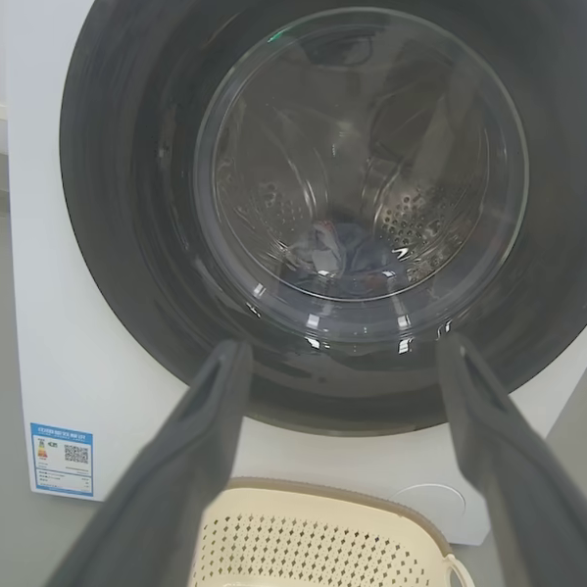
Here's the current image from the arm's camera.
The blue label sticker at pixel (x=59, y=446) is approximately 68 mm in width.
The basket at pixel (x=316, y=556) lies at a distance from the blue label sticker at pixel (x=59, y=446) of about 321 mm.
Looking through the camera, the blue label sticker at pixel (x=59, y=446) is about 529 mm away.
